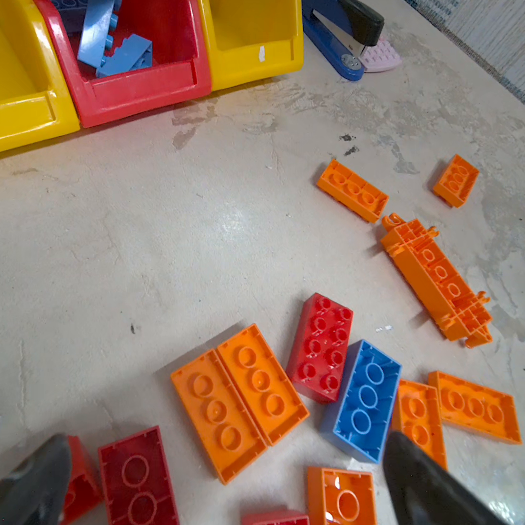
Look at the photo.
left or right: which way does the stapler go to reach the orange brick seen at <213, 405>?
Left

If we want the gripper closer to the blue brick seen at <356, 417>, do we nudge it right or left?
Right

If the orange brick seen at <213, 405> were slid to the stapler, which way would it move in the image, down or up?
Up

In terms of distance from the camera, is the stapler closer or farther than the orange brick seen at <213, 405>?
Farther

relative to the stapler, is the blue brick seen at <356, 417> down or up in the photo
Down

